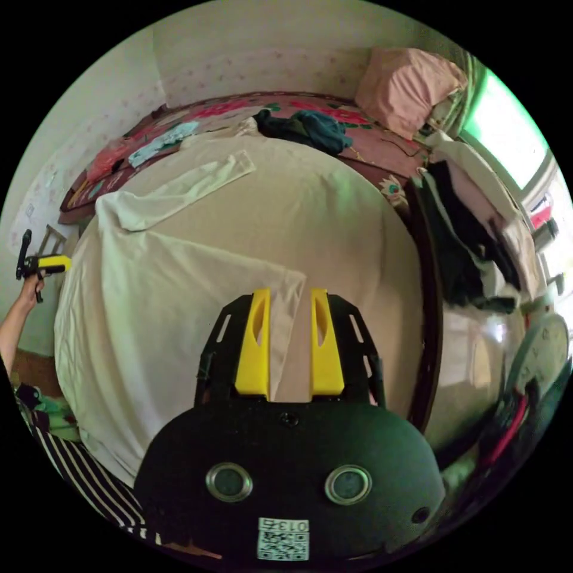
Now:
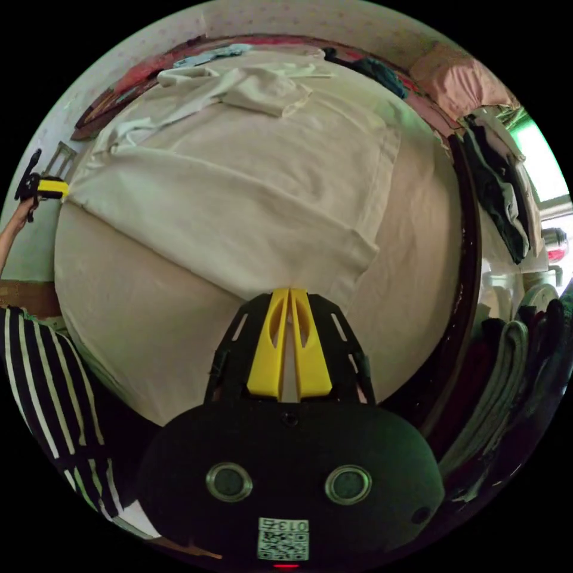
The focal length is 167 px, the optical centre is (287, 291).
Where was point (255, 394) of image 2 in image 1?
on the gripper
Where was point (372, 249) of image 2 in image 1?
hidden
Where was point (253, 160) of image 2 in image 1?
[171, 361]
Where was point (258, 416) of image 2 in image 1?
on the gripper
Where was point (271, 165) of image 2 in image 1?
[185, 367]
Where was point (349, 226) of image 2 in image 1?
hidden
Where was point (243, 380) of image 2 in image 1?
on the gripper
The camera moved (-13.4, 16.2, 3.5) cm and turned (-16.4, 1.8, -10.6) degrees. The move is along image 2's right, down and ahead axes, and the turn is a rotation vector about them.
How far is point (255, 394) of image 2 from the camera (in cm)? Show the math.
Match in image 1: it moves with the camera, so can't triangulate
Depth by eye ≈ 5.8 cm
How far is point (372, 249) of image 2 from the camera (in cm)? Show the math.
Match in image 1: hidden, so can't triangulate
Depth by eye ≈ 17.2 cm
